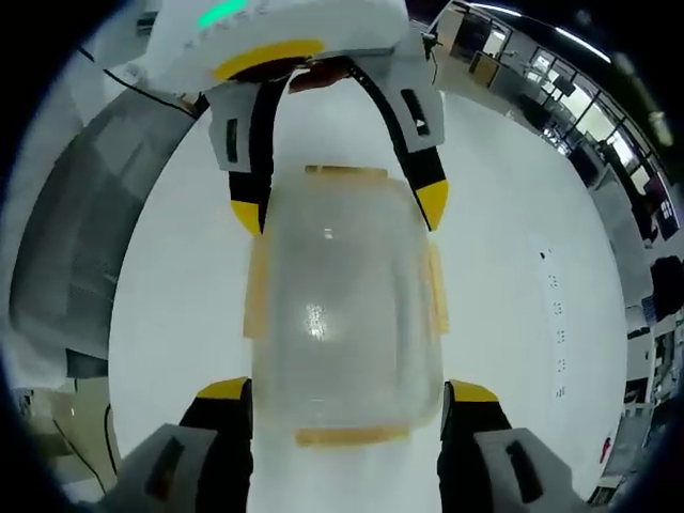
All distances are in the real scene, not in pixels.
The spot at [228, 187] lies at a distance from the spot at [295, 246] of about 13.9 cm.
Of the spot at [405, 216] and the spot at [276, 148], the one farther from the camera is the spot at [276, 148].
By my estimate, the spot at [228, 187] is 22.9 cm from the camera.
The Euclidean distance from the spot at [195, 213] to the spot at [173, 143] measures 21.3 cm.
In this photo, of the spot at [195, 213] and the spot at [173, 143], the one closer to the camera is the spot at [195, 213].
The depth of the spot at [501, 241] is 23.7 cm.
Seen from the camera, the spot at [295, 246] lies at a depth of 17.7 cm.
